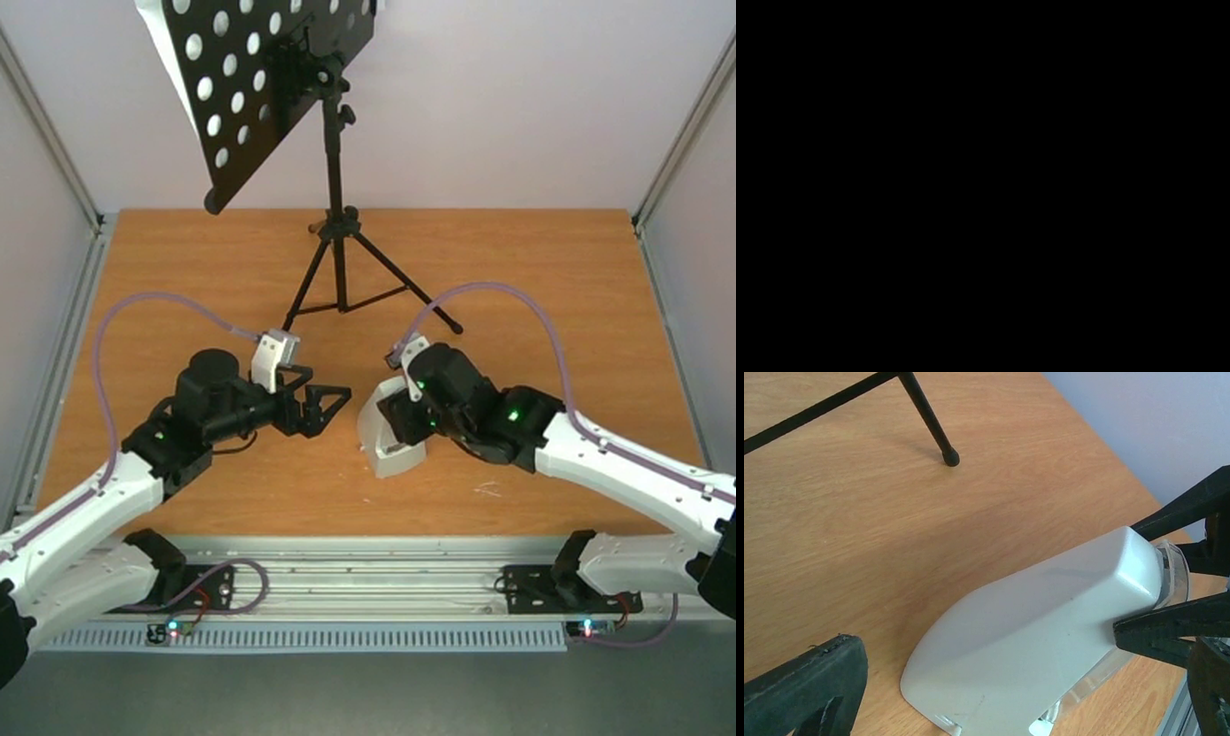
Prompt: After a 3 cm push forward along its pointing axis, is the end effector still shy of the metronome at pixel (1027, 633)? Yes or no?
Response: Yes.

